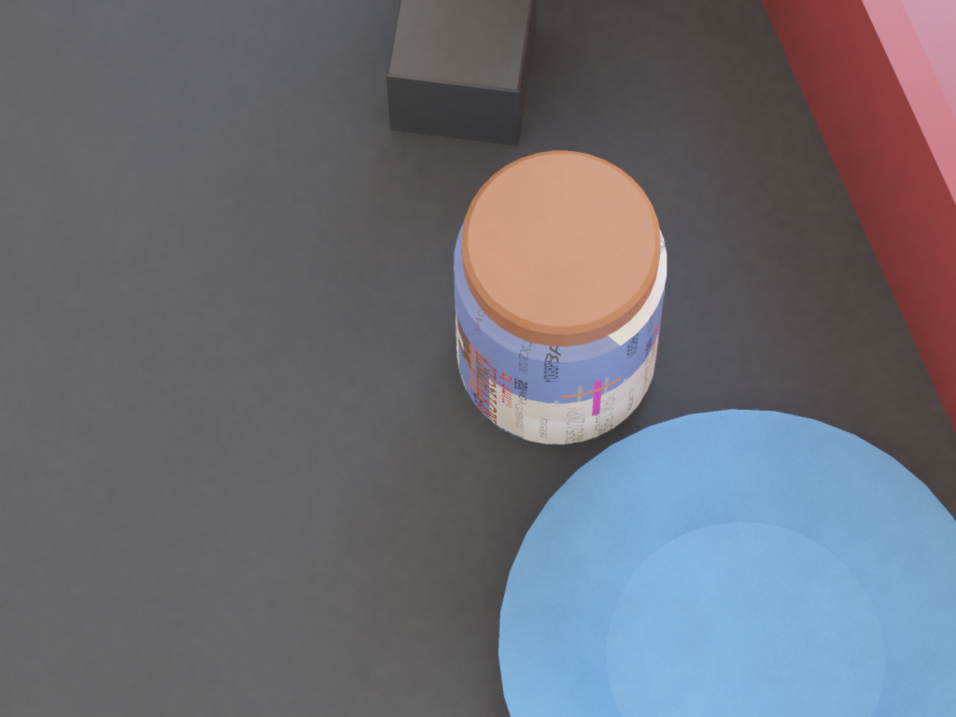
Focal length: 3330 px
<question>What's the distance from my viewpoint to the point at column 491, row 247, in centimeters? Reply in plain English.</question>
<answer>The depth is 107.9 cm.</answer>
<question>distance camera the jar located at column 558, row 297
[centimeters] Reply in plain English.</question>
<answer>Around 107.3 cm.</answer>
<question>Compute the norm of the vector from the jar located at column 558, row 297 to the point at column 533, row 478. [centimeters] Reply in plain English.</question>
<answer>The distance is about 11.1 cm.</answer>
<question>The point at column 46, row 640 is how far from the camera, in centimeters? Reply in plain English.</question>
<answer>The depth is 114.5 cm.</answer>
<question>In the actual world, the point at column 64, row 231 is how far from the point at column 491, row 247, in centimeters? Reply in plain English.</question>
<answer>Around 19.5 cm.</answer>
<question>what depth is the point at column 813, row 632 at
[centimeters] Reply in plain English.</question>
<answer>That's 113.9 cm.</answer>
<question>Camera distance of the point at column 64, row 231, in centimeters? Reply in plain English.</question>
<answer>Depth: 119.8 cm.</answer>
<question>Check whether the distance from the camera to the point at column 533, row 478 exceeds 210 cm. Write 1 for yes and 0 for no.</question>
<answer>0</answer>
